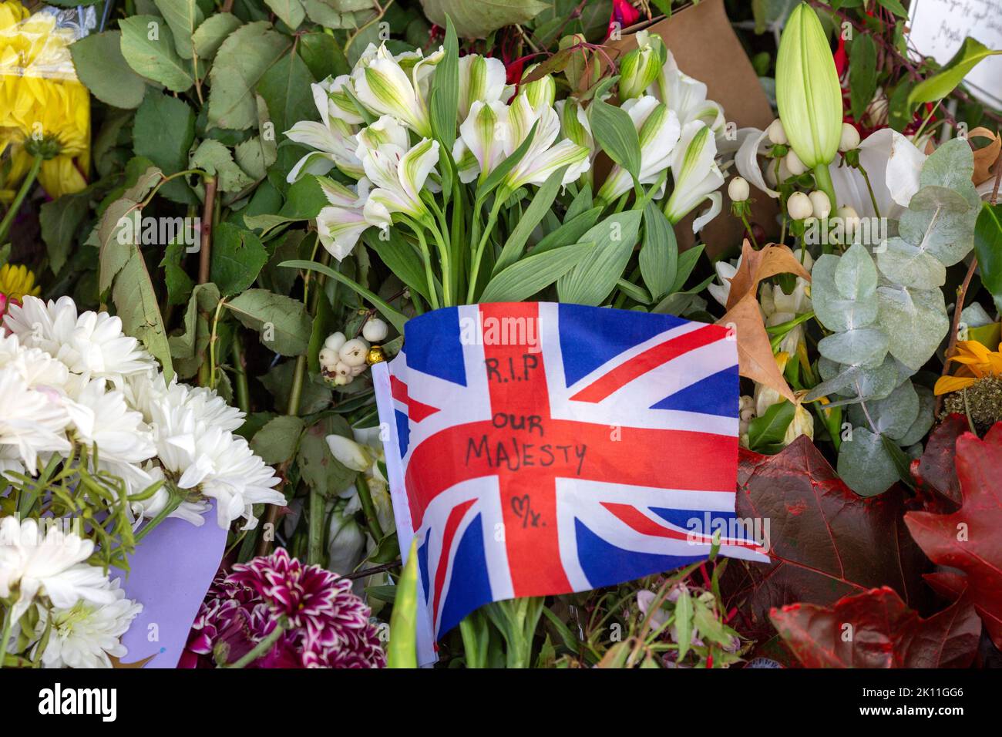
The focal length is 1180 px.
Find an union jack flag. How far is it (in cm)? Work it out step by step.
Pixel: (559, 450)
Opposite edges: (391, 471), (737, 426)
Apparent span = sqrt((737 - 391)**2 + (471 - 426)**2) = 349 px
True span ~ 19.9 cm
Depth = focal length * true span / apparent span = 1180 * 19.9 / 349 = 67.3 cm
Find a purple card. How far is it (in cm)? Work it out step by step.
Pixel: (170, 587)
Opposite edges: (146, 667), (210, 509)
Apparent span = sqrt((210 - 146)**2 + (667 - 509)**2) = 170 px
True span ~ 9.9 cm
Depth = focal length * true span / apparent span = 1180 * 9.9 / 170 = 68.7 cm
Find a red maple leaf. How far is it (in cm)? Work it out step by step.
Pixel: (878, 633)
Opposite edges: (775, 627), (980, 637)
Apparent span = sqrt((980 - 775)**2 + (637 - 627)**2) = 205 px
True span ~ 10.9 cm
Depth = focal length * true span / apparent span = 1180 * 10.9 / 205 = 62.7 cm
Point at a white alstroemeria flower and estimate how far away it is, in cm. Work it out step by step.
Pixel: (694, 176)
Opposite edges: (692, 230), (697, 120)
Apparent span = sqrt((697 - 692)**2 + (230 - 120)**2) = 110 px
True span ~ 6.8 cm
Depth = focal length * true span / apparent span = 1180 * 6.8 / 110 = 72.9 cm
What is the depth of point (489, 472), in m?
0.656
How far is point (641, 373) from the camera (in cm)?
68.4
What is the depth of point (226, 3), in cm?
80.9
